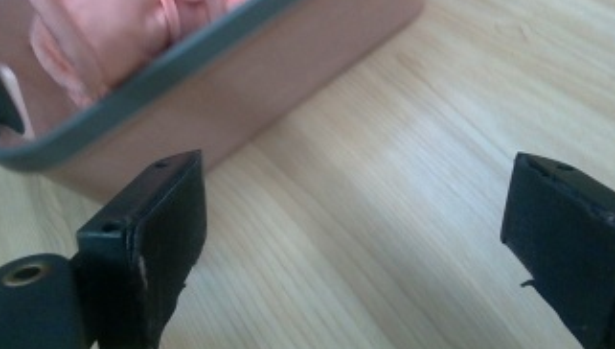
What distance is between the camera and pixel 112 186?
216mm

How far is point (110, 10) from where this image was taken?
16.8 centimetres

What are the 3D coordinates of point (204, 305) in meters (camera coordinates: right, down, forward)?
(-0.053, 0.067, 0.216)

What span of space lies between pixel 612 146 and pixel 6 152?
0.28m

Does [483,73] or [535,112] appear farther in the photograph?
[483,73]

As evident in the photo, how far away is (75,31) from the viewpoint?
0.529ft

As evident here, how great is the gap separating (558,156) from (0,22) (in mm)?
360

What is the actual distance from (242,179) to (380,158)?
8.1cm

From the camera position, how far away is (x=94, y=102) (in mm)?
177

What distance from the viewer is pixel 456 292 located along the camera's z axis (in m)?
0.19

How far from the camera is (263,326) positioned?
20.3 centimetres

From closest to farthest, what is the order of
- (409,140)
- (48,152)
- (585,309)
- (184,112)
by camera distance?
1. (585,309)
2. (48,152)
3. (184,112)
4. (409,140)

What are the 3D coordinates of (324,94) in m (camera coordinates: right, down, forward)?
(0.011, -0.050, 0.261)

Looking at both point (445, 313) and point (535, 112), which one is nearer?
point (445, 313)

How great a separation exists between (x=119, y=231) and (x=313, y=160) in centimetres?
17.9

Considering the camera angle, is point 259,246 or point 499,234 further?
point 259,246

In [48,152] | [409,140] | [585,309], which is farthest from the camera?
[409,140]

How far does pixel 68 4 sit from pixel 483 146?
0.20 metres

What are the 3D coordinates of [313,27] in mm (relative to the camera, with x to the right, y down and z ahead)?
(3, -78, 219)

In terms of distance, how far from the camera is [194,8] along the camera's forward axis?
0.19 metres

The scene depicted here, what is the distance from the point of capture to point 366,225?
0.21m

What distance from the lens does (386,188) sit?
0.22 meters

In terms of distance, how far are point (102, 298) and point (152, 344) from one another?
0.038 ft
